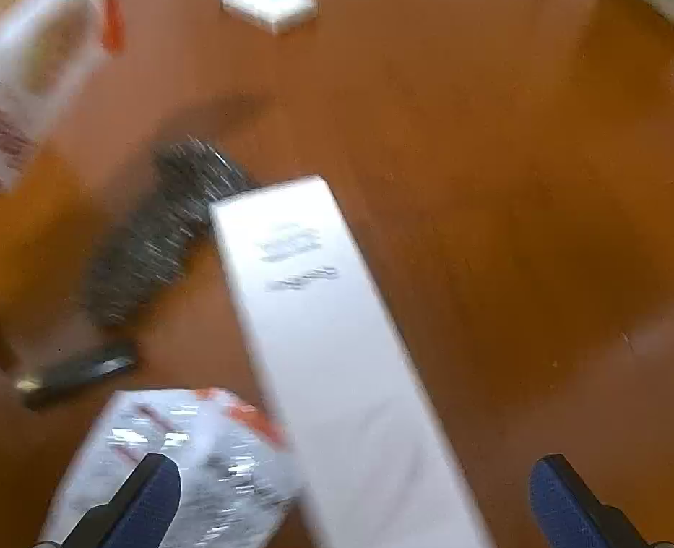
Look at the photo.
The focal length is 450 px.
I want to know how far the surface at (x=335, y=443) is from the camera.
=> 0.129 m
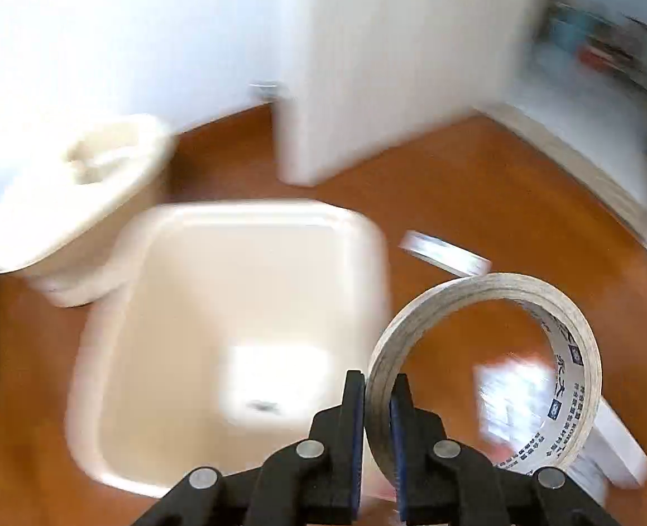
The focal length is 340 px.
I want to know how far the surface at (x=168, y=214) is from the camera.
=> 0.306 m
